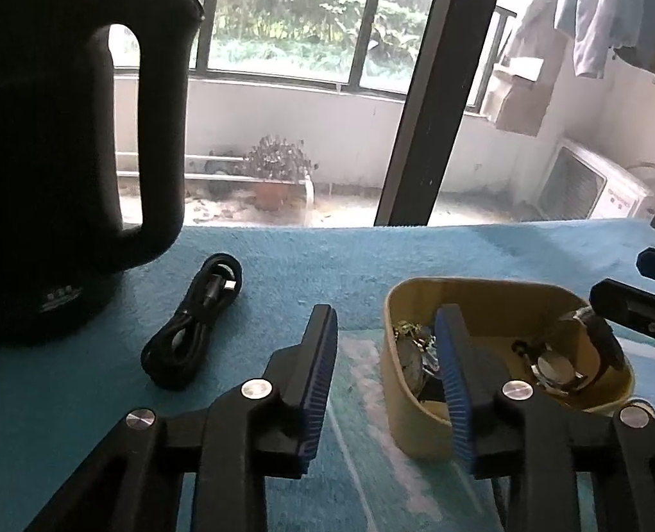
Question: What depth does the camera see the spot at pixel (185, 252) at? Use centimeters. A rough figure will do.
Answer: 32 centimeters

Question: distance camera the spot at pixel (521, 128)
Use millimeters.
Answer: 1896 millimeters

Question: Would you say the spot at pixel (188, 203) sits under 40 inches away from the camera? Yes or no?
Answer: No

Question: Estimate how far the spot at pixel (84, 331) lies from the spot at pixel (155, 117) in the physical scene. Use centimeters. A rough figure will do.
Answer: 15 centimeters

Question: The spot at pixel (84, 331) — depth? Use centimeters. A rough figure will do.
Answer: 23 centimeters

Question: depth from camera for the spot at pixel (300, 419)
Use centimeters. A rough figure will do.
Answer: 8 centimeters

